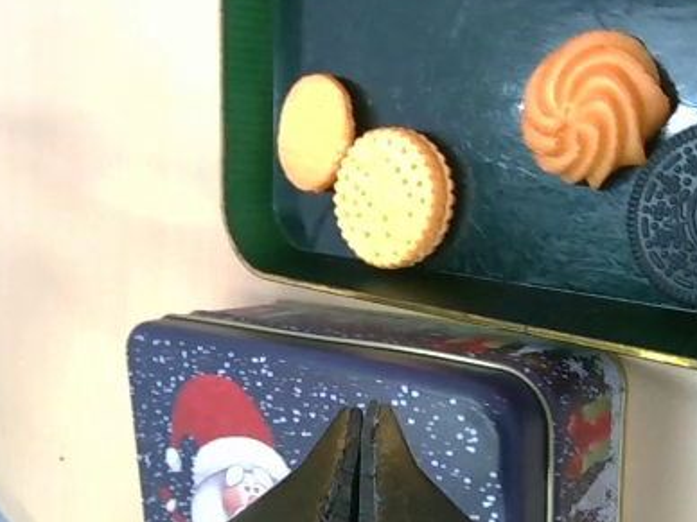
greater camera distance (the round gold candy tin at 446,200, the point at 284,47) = not in view
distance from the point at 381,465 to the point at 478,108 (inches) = 6
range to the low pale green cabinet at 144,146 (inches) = not in the image
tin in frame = yes
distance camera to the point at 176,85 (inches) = 14
